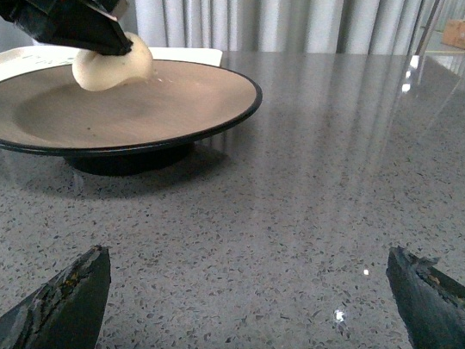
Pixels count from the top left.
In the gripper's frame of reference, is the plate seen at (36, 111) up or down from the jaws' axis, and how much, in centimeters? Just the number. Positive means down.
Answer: 2.2
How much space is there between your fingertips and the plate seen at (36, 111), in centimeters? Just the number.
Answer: 25.1
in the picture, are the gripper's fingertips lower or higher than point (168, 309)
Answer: higher
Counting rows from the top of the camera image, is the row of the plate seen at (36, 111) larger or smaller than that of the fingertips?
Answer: smaller
